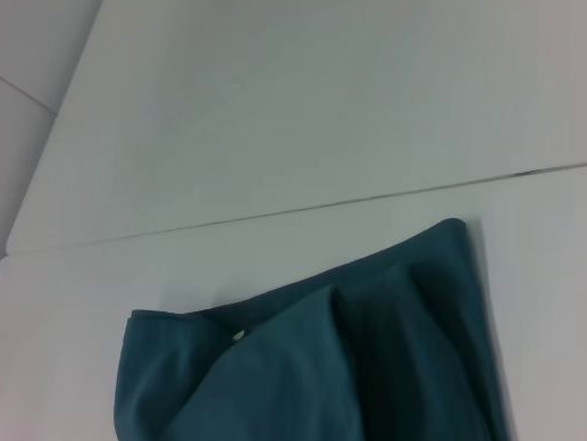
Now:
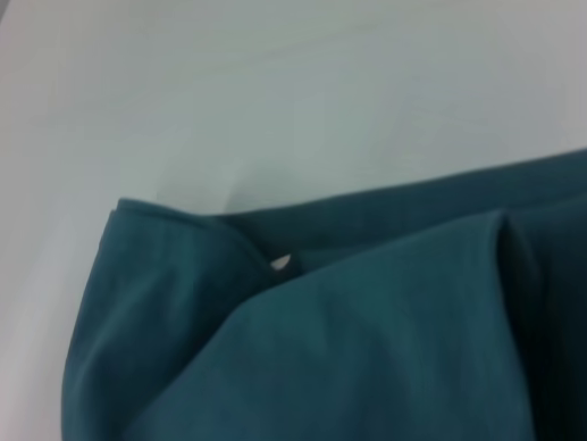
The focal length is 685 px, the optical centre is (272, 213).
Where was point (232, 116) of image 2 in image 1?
[194, 264]
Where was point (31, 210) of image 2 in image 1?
[63, 317]
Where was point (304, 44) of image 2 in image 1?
[239, 221]
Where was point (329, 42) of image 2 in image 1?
[253, 222]
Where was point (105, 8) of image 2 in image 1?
[116, 164]
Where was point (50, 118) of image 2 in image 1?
[77, 246]
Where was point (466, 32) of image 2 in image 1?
[322, 231]
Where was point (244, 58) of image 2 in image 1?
[204, 223]
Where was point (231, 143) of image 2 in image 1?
[192, 284]
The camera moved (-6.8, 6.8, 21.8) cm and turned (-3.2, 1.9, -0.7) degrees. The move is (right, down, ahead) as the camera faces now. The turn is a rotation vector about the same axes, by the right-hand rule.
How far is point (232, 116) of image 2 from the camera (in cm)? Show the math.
Match in image 1: (194, 264)
Lens distortion: small
With the camera's turn undone = (194, 264) rotated by (3.2, -1.9, 0.7) degrees = (171, 225)
Parallax in y = 225 - 116 = 109 px
Pixels from centre = 225 - 213 = 12 px
Depth = (focal length · move down - pixels from centre · move ahead) / parallax = (685 · 6.8 - 12 · 21.8) / 109 = (4658 - 261.6) / 109 = 4396.4 / 109 = 40.3 cm
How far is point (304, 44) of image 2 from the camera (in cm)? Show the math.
Match in image 1: (239, 221)
Lens distortion: small
With the camera's turn undone = (239, 221) rotated by (3.2, -1.9, 0.7) degrees = (216, 182)
Parallax in y = 182 - 44 = 138 px
Pixels from centre = 182 - 213 = -31 px
Depth = (focal length · move down - pixels from centre · move ahead) / parallax = (685 · 6.8 - (-31) · 21.8) / 138 = (4658 - (-675.8)) / 138 = 5333.8 / 138 = 38.7 cm
